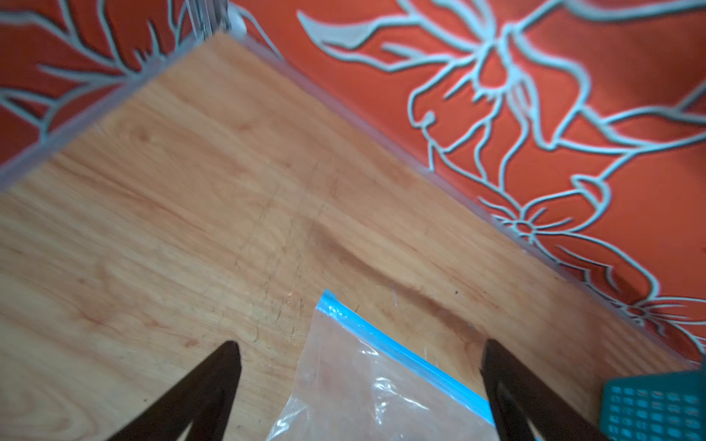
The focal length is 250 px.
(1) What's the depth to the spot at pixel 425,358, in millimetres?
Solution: The depth is 258 millimetres.
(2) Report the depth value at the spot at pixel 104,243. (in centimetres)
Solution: That's 20 centimetres.
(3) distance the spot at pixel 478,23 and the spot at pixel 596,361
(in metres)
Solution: About 0.42 metres apart.
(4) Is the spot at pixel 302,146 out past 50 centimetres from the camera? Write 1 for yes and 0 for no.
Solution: 0
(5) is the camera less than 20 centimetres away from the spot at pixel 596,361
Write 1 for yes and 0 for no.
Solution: 0
